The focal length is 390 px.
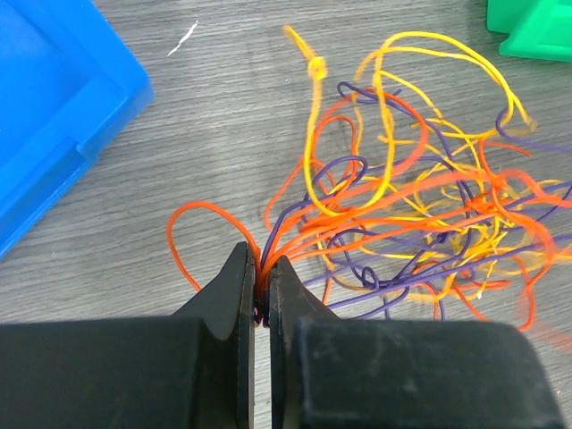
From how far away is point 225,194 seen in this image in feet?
0.709

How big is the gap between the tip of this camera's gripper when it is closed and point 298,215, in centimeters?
7.6

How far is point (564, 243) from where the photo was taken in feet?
0.901

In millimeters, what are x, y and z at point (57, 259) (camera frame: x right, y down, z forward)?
(-119, 23, 195)

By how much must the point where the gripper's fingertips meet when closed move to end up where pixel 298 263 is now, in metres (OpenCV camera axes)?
(0.016, 0.010, 0.078)

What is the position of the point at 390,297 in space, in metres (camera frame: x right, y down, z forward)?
(0.064, 0.051, 0.242)

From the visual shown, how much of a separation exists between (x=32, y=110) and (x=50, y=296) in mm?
96

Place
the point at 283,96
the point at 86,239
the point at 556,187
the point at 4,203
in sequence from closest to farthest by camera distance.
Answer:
1. the point at 4,203
2. the point at 86,239
3. the point at 283,96
4. the point at 556,187

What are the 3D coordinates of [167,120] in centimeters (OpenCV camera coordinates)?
(-6.5, -5.1, 20.8)

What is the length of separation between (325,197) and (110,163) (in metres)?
0.121

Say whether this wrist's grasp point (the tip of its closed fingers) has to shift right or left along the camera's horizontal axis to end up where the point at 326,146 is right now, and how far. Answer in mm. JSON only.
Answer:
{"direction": "right", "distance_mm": 33}

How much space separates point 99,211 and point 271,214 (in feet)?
0.305

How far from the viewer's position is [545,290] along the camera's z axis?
0.271 m

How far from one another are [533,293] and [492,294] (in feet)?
0.107

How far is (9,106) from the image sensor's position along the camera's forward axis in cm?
18.6

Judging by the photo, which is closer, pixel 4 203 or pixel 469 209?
pixel 4 203

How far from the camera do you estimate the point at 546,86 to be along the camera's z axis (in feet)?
0.880

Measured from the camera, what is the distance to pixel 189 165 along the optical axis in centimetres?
21.1

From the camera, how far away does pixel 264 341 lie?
0.223 metres

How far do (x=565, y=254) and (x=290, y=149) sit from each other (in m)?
0.210

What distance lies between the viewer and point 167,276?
0.209 m

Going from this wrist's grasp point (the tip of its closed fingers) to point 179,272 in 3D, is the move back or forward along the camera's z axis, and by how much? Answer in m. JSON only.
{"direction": "forward", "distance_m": 0.062}

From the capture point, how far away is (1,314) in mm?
189

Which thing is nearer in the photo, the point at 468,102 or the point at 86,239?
the point at 86,239

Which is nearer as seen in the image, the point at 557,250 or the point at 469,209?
the point at 469,209

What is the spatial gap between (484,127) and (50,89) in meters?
0.259

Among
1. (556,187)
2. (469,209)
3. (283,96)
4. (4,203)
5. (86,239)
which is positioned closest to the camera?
(4,203)
